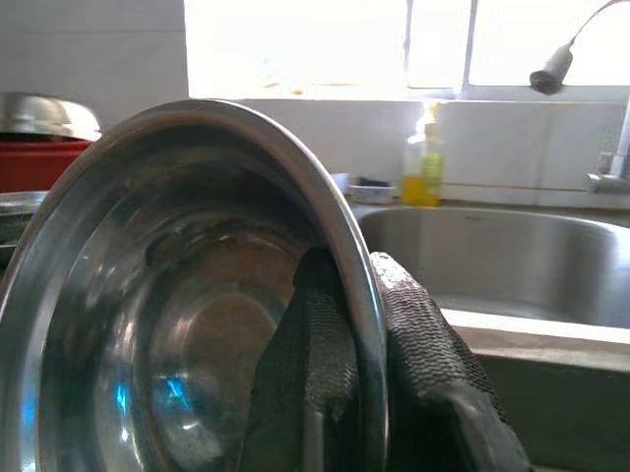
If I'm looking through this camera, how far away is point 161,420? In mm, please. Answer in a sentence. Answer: The range from the camera to point 161,420 is 141 millimeters.
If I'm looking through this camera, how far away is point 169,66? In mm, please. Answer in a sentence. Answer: The range from the camera to point 169,66 is 836 millimeters.
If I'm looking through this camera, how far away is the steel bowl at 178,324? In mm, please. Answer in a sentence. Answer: The range from the camera to the steel bowl at 178,324 is 149 millimeters.
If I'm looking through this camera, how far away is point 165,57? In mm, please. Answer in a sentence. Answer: The range from the camera to point 165,57 is 833 millimeters.
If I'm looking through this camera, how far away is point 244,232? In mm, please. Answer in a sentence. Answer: The range from the camera to point 244,232 is 140 millimeters.
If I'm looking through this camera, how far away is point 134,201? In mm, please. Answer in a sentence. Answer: The range from the camera to point 134,201 is 136 millimeters.
